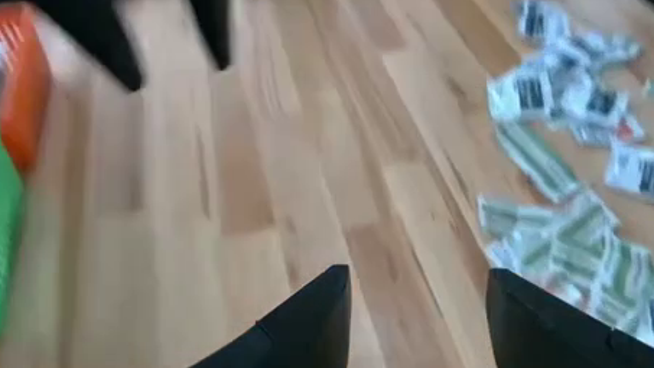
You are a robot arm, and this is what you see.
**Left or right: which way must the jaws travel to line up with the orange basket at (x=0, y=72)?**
Left

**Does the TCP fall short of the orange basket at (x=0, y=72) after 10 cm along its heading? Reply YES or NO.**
YES

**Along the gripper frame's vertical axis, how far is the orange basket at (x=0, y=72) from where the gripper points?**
Up 3.5 cm

